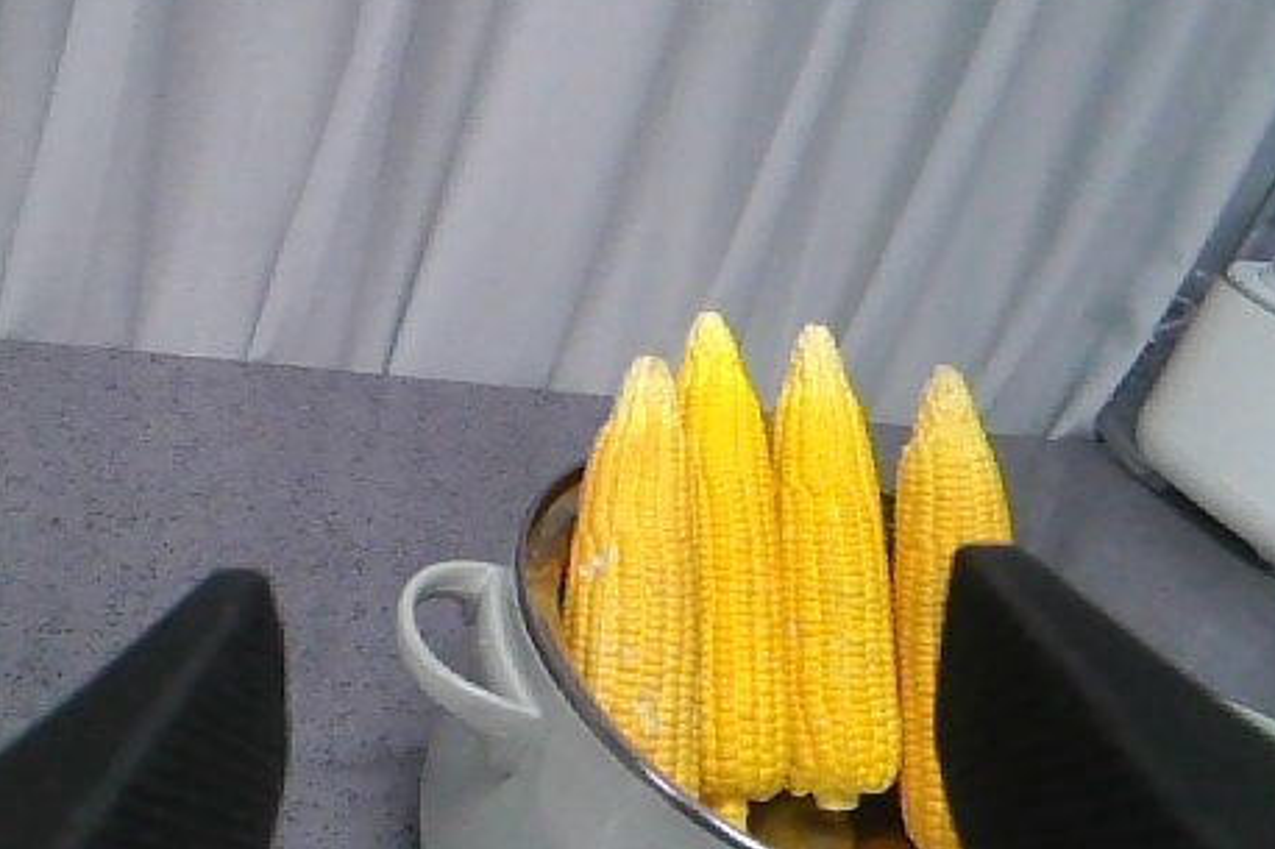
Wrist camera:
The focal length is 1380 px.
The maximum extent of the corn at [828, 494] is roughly nineteen centimetres.
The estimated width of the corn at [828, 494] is four centimetres.
